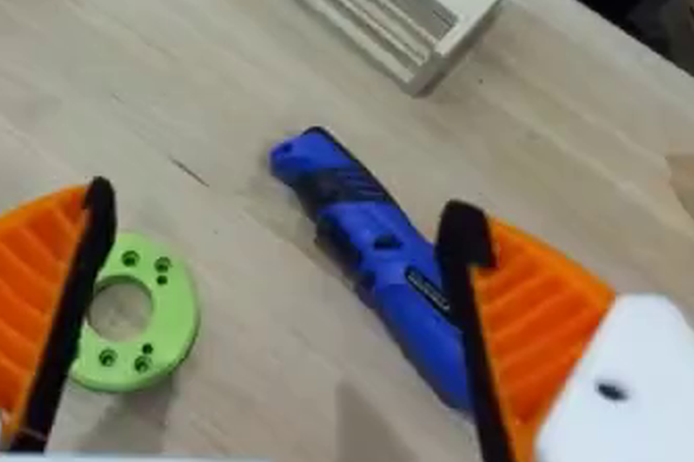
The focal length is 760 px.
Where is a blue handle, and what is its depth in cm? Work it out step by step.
Location: (367, 235)
Edges: (356, 292), (424, 238)
Size in the image = √((424 - 356)² + (292 - 238)²) = 87 px
Actual size ≈ 5.2 cm
Distance from the camera = focal length · actual size / size in the image = 760 · 5.2 / 87 = 45.4 cm
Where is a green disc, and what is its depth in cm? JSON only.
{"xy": [119, 363], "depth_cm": 41.1}
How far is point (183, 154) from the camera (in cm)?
49.0
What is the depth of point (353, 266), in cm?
46.4
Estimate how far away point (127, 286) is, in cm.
44.6
